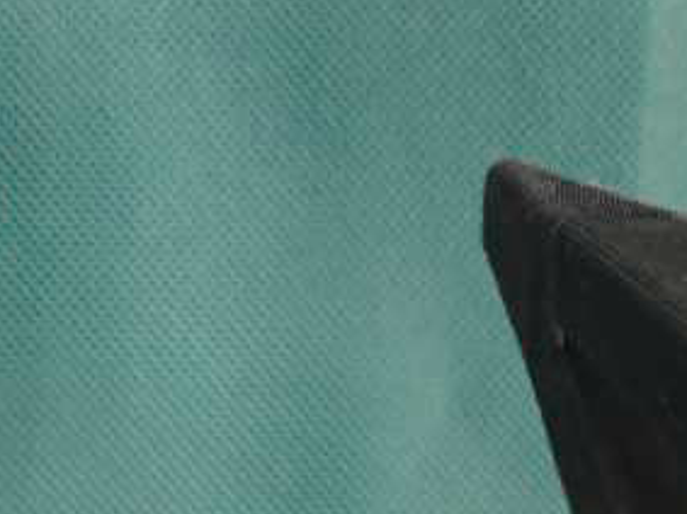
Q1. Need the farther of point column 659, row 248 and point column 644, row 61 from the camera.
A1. Point column 644, row 61

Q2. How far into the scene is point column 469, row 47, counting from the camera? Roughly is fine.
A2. Approx. 22 cm

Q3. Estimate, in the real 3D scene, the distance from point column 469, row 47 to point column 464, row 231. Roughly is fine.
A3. Approx. 3 cm

